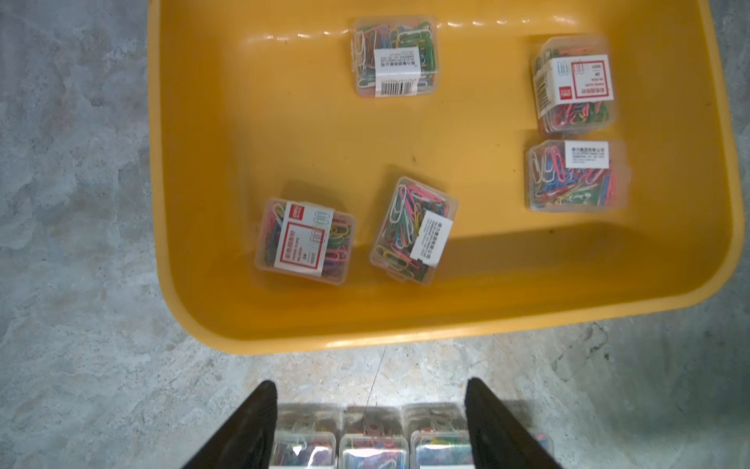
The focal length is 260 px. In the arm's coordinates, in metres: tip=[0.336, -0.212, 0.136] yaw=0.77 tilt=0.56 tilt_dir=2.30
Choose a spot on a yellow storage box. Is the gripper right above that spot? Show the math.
Yellow storage box: pixel (284, 134)
Spot straight below the gripper: (368, 344)
Offset right in the image ≈ -0.070 m
Offset up in the image ≈ 0.147 m
Image right, in the arm's axes = (cos(yaw), sin(yaw)) = (cos(0.77), sin(0.77)) = (0.718, 0.696)
Image up, in the arm's axes = (-sin(yaw), cos(yaw)) = (-0.696, 0.718)
Move = offset right * image right + offset up * image up = -0.070 * (0.718, 0.696) + 0.147 * (-0.696, 0.718) = (-0.153, 0.057) m
Goal = tip + move = (0.336, -0.212) + (-0.153, 0.057) = (0.183, -0.155) m
Distance to move = sqrt((-0.153)^2 + 0.057^2) = 0.163 m
Lined up (within 0.02 m)? 0.163 >= 0.02, so no
